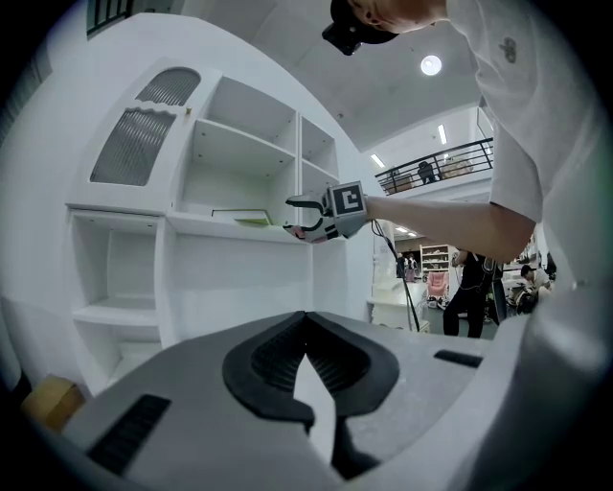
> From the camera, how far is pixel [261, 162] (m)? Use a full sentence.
The z-distance from the camera to pixel [261, 162] is 0.568 m.
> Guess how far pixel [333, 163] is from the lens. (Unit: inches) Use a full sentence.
From where the picture was taken, pixel [333, 163] is about 30.0 in away.
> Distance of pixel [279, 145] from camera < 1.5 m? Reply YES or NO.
YES
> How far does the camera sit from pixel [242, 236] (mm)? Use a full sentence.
Seen from the camera, pixel [242, 236] lies at a depth of 571 mm.
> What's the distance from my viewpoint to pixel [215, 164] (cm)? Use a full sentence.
From the viewpoint of this photo, pixel [215, 164] is 53.6 cm away.
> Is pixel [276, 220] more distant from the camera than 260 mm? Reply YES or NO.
YES
